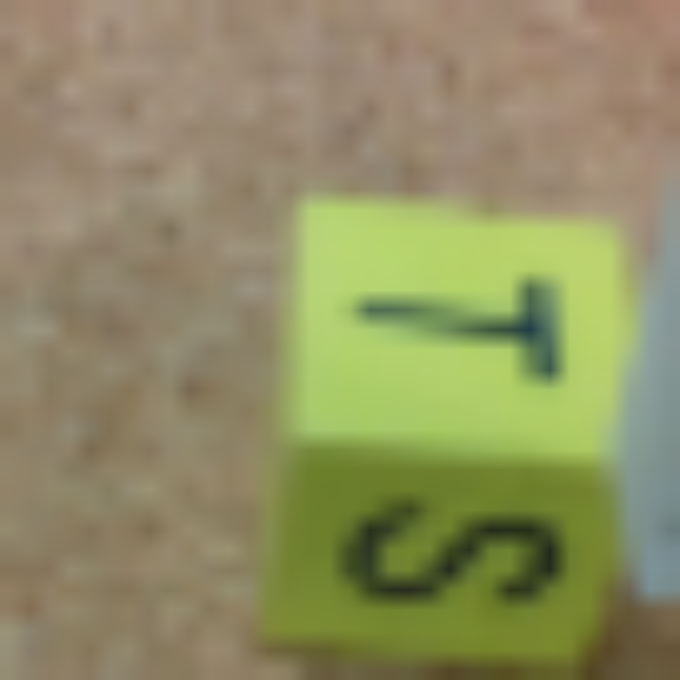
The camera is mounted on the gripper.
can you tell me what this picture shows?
it's a blurry close-up of a yellow-green block marked with a dark t and s, sitting on a speckled brown surface with something pale grey beside it.
Is the spot at (510, 590) at a shallower depth than the spot at (10, 70)? (yes/no)
Yes.
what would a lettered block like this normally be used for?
it's normally used as a toy for playing with letters or learning the alphabet.
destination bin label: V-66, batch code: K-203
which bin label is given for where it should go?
bin V-66
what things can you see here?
there's a yellow-green block with letters on it, a speckled brown surface, and part of something pale grey at the right edge.
Between the spot at (130, 470) and the yellow block at (450, 430), how far is it? Answer in millimetres.
48 millimeters.
